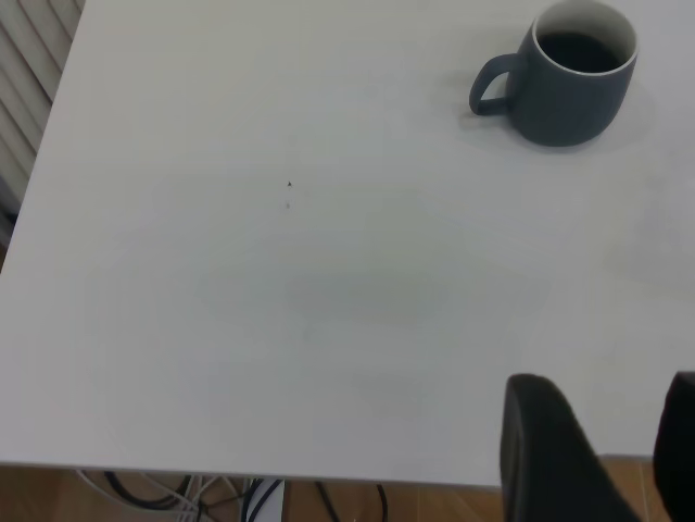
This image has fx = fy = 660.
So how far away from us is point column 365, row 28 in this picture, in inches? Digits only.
25.2
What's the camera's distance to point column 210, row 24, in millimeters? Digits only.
646
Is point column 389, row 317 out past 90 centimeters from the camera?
No.
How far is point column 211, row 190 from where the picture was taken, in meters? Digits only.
0.564
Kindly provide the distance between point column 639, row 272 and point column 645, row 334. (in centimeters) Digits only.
5.1
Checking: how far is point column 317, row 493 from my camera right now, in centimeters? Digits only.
113.4
